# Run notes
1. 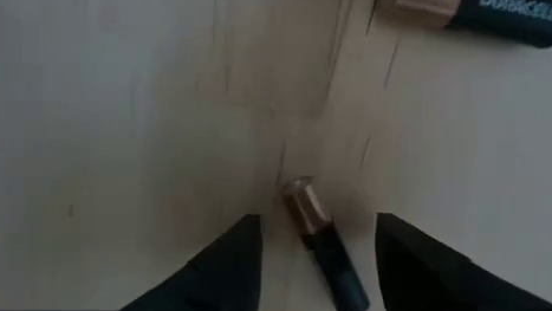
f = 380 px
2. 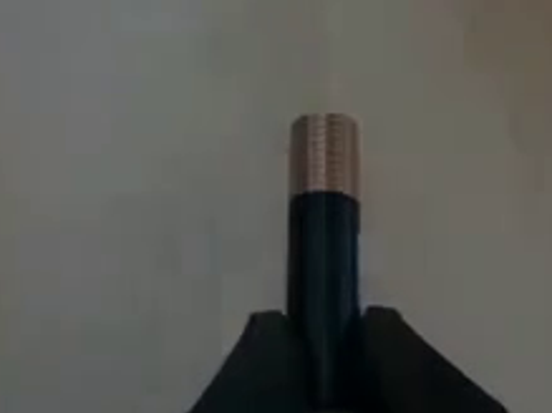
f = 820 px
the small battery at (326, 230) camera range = 11.0 cm
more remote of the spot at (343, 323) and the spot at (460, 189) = the spot at (460, 189)
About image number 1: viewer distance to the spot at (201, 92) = 10.0 cm
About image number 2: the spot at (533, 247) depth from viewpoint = 14.4 cm
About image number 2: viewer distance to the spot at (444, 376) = 8.6 cm
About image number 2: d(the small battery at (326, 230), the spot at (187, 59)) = 5.3 cm
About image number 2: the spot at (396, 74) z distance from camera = 15.4 cm
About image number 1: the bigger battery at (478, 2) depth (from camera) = 9.3 cm
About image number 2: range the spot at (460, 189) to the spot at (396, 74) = 2.5 cm
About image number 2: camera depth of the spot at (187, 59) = 14.8 cm
